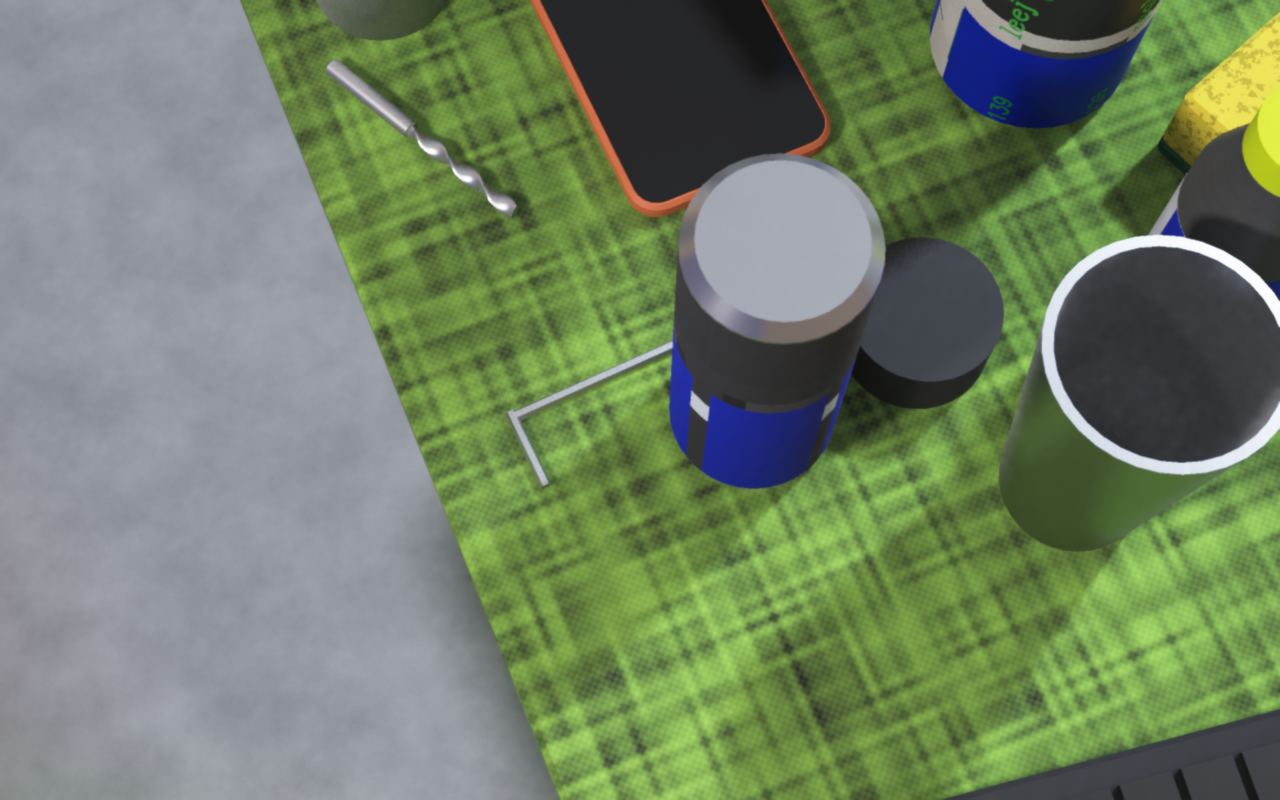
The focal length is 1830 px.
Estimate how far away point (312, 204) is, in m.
1.34
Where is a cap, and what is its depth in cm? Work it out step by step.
Position in the image: (929, 325)
Opposite edges: (911, 408), (955, 244)
Span in the image = √((955 - 911)² + (408 - 244)²) = 170 px
True span ≈ 5.4 cm
Depth = focal length × true span / span in the image = 1830 × 5.4 / 170 = 58.1 cm
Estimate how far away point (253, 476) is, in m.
1.27
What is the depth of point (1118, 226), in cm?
61.2
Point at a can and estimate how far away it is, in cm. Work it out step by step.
Position in the image: (769, 315)
Opposite edges: (674, 316), (865, 326)
Span in the image = √((865 - 674)² + (326 - 316)²) = 191 px
True span ≈ 5.2 cm
Depth = focal length × true span / span in the image = 1830 × 5.2 / 191 = 49.8 cm
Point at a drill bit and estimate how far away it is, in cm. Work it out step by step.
Position in the image: (411, 130)
Opposite edges: (328, 63), (515, 213)
Span in the image = √((515 - 328)² + (213 - 63)²) = 240 px
True span ≈ 8.5 cm
Depth = focal length × true span / span in the image = 1830 × 8.5 / 240 = 64.8 cm
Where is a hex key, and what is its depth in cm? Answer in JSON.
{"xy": [566, 395], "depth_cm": 58.8}
